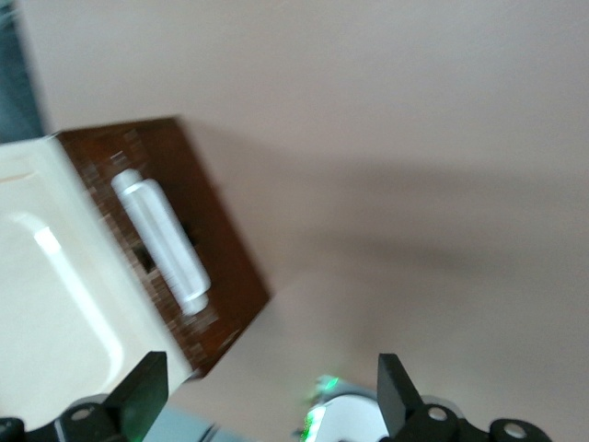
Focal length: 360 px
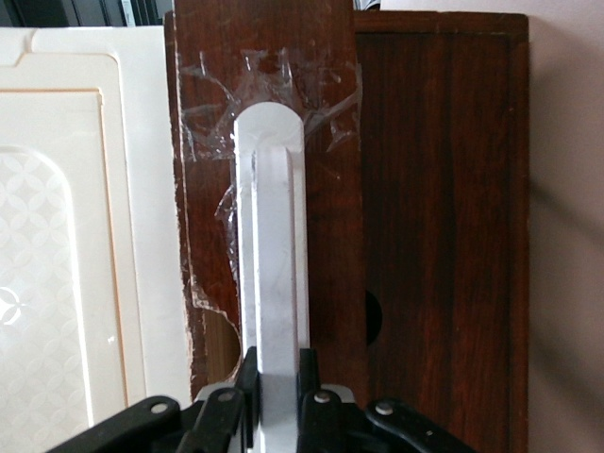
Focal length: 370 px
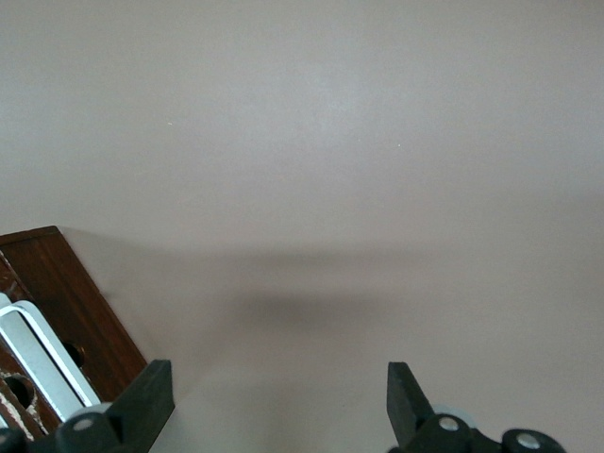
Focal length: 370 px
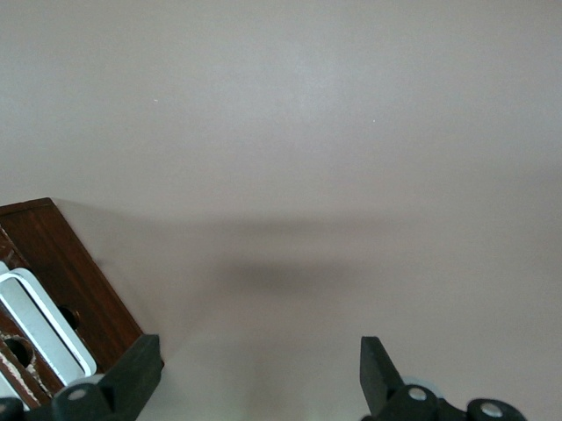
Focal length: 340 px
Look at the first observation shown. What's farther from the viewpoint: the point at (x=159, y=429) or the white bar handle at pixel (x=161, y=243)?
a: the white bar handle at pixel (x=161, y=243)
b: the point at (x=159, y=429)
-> b
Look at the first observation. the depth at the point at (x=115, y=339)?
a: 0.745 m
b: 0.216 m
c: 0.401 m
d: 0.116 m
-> c
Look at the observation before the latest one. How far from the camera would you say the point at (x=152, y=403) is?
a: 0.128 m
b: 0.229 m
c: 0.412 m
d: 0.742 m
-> a
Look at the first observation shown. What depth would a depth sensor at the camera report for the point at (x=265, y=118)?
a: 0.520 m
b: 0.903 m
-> a
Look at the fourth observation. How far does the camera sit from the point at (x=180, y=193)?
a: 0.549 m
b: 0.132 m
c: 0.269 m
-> a
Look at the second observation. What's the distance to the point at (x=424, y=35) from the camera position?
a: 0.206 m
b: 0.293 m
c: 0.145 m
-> a
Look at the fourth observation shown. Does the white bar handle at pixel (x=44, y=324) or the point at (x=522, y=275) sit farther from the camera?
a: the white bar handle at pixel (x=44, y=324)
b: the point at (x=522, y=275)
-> b
